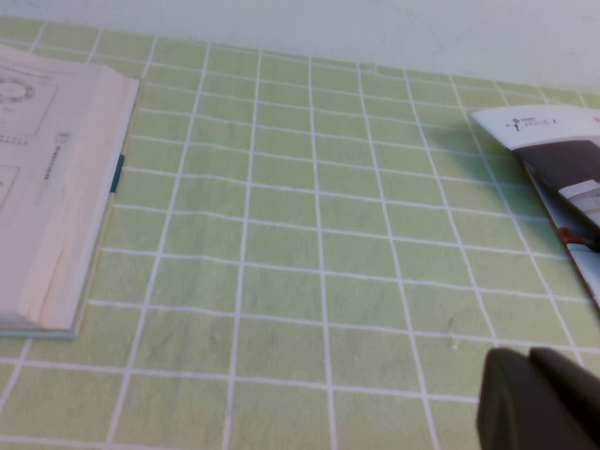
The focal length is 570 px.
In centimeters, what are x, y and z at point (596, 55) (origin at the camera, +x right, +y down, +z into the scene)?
(31.4, -19.2, 60.5)

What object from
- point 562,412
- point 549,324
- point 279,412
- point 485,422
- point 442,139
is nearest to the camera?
point 562,412

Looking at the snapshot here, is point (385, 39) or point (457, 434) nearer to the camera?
point (457, 434)

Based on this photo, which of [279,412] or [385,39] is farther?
[385,39]

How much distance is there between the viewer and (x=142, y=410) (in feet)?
0.877

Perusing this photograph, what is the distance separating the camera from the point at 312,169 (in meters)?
0.437

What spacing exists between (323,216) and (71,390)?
200 millimetres

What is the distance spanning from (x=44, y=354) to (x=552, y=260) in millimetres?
333

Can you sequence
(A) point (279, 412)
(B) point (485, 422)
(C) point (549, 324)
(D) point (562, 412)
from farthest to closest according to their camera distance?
1. (C) point (549, 324)
2. (A) point (279, 412)
3. (B) point (485, 422)
4. (D) point (562, 412)

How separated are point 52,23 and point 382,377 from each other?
442 millimetres

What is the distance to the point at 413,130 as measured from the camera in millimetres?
507

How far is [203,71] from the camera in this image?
51.6 cm

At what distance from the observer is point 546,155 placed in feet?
1.541

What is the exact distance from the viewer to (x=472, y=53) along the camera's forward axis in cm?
58.9

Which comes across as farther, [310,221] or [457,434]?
[310,221]

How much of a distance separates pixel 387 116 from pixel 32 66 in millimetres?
297

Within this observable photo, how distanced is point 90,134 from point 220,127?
10.3 cm

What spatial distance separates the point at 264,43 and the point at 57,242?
328 mm

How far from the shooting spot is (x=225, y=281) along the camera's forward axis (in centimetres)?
33.6

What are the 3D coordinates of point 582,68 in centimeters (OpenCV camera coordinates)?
(30.3, -18.0, 61.3)

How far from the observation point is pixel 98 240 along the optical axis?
341 millimetres

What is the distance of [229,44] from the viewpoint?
0.562 metres

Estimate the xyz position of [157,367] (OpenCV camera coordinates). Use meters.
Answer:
(-0.071, 0.065, 0.285)
